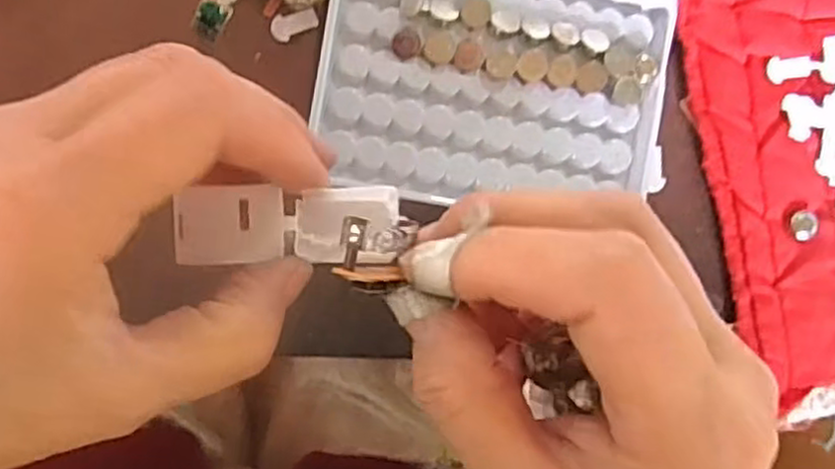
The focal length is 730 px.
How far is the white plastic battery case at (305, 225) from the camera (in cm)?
18.4
